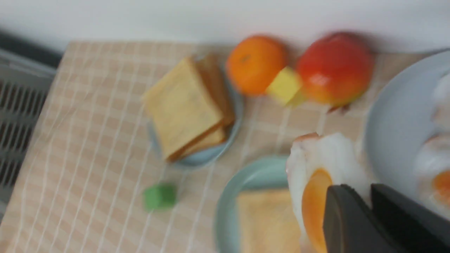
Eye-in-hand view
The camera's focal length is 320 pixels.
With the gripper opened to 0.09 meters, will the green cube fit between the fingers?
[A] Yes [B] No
A
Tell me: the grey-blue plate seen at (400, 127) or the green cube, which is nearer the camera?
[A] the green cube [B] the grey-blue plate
B
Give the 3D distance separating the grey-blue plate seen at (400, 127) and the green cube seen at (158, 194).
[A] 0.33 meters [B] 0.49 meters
A
